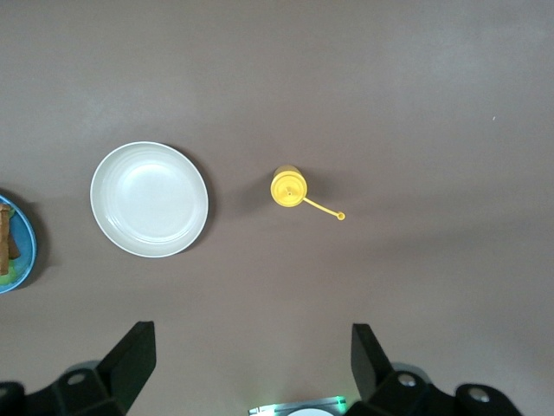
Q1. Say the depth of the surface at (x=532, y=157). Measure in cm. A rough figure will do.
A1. 57

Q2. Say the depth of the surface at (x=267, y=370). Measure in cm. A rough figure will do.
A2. 65

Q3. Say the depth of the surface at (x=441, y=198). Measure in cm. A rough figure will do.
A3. 58

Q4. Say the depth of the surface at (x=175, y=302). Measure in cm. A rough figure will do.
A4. 62

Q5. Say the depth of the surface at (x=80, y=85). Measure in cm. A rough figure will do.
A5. 54

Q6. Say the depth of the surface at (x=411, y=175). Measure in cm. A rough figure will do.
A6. 57

